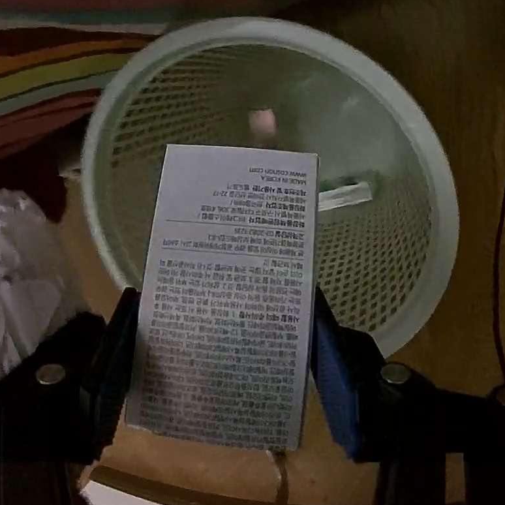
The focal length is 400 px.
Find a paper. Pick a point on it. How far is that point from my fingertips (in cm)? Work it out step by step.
Where the fingertips would meet: pixel (227, 306), depth ≈ 12.9 cm
Paper: pixel (221, 361), depth ≈ 9.3 cm
Forward = object depth - fingertip depth = 9.3 - 12.9 = -3.6 cm
Right of the fingertips ≈ -0.2 cm
Down from the fingertips ≈ 0.4 cm
Total distance = √(forward² + right² + down²) = √((-3.6)² + (-0.2)² + 0.4²) = 3.6 cm
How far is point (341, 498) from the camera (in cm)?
67.5
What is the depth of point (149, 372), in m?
0.09
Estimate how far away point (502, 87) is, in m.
0.34
